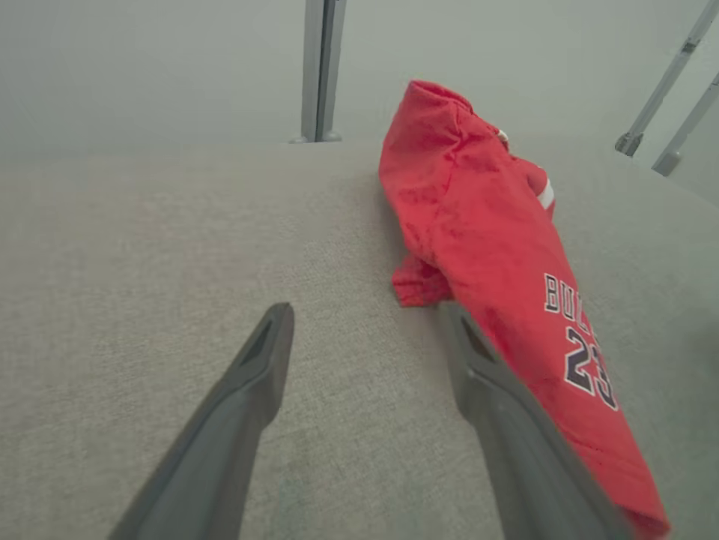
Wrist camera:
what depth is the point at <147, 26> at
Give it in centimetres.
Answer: 51.5
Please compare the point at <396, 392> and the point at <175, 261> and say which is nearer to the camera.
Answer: point at <396, 392>
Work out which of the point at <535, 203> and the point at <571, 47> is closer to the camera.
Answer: point at <535, 203>
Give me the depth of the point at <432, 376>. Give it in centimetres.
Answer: 19.8
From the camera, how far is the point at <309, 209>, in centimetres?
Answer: 29.5
